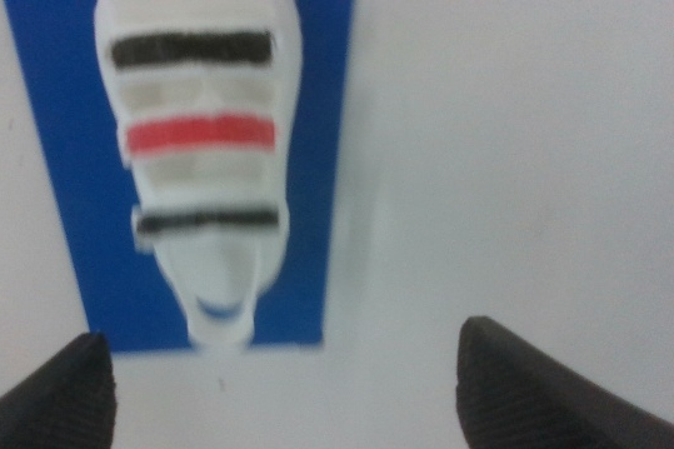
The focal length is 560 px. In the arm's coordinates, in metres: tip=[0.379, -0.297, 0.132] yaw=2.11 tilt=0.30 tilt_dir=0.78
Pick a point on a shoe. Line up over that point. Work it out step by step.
Shoe: at (201, 163)
Going straight down, the gripper lands at: (269, 181)
Offset right in the image ≈ -0.020 m
Offset up in the image ≈ 0.008 m
Image right, in the arm's axes = (cos(yaw), sin(yaw)) = (cos(2.11), sin(2.11)) = (-0.513, 0.858)
Image up, in the arm's axes = (-sin(yaw), cos(yaw)) = (-0.858, -0.513)
Move = offset right * image right + offset up * image up = -0.020 * (-0.513, 0.858) + 0.008 * (-0.858, -0.513) = (0.003, -0.021) m
Goal = tip + move = (0.379, -0.297) + (0.003, -0.021) = (0.382, -0.318) m
Length of the move = sqrt(0.003^2 + (-0.021)^2) = 0.021 m
Lined up before moving (within 0.02 m)? 0.021 >= 0.02, so no
